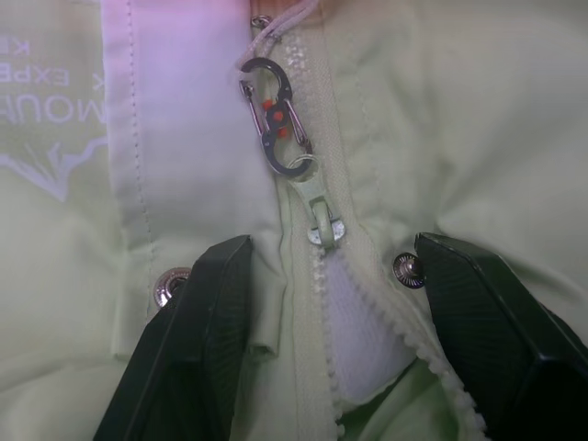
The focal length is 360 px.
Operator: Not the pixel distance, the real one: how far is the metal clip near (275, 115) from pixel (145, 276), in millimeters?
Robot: Approx. 56 mm.
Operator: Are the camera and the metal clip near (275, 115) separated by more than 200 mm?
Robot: No.
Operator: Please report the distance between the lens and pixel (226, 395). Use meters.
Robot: Approx. 0.070 m.
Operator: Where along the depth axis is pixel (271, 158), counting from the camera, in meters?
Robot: Approx. 0.101 m.
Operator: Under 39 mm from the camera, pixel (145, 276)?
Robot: No.
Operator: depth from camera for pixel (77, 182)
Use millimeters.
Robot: Approx. 102 mm.
